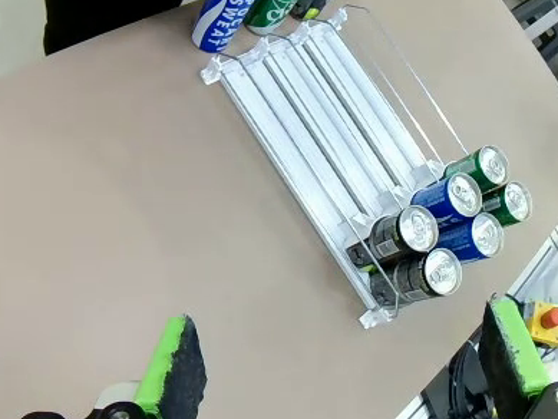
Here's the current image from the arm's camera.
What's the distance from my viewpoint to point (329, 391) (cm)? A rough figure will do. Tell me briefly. It's roughly 59 centimetres from the lens.
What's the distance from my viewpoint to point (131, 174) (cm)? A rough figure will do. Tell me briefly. It's roughly 56 centimetres from the lens.
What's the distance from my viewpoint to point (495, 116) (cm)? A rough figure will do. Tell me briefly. It's roughly 84 centimetres from the lens.
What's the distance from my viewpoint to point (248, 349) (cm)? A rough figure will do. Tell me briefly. It's roughly 56 centimetres from the lens.
